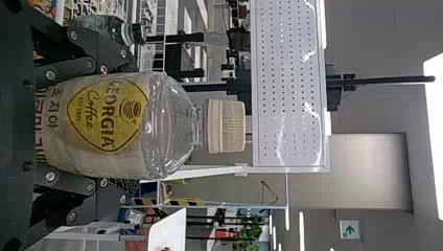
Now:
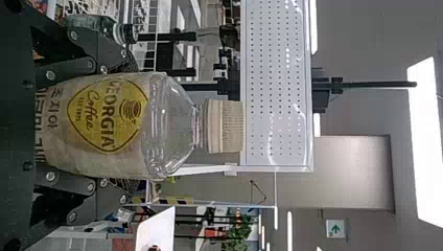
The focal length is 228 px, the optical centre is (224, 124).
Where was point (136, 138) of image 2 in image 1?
moved
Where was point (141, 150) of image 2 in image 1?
moved
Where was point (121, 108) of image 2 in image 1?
moved
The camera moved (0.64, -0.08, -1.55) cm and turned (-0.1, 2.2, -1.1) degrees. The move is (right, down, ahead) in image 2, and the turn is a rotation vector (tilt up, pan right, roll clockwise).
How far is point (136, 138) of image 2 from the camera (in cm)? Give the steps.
Match in image 1: it moved, so can't triangulate
Depth by eye ≈ 10.1 cm
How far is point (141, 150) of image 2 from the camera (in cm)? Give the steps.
Match in image 1: it moved, so can't triangulate
Depth by eye ≈ 10.3 cm
